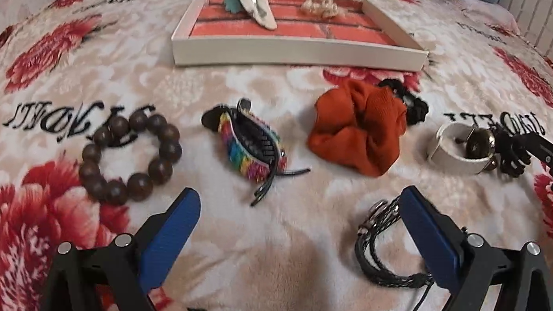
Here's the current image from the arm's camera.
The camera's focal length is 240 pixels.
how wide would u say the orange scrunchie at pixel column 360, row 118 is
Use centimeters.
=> Looks like 6.3 cm.
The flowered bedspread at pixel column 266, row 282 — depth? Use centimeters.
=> 11.2 cm from the camera.
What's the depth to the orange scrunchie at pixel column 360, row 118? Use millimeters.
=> Its depth is about 181 mm.
